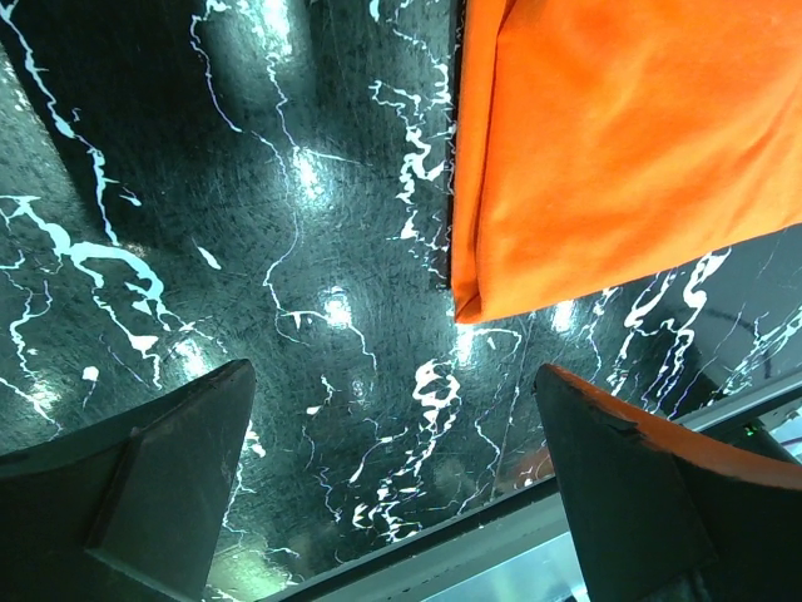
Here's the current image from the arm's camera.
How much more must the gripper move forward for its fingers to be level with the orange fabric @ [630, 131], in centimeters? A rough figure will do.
The approach depth from the fingertips to the orange fabric @ [630, 131] is about 7 cm.
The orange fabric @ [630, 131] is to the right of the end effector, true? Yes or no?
Yes.
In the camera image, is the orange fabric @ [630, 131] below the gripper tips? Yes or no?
No.
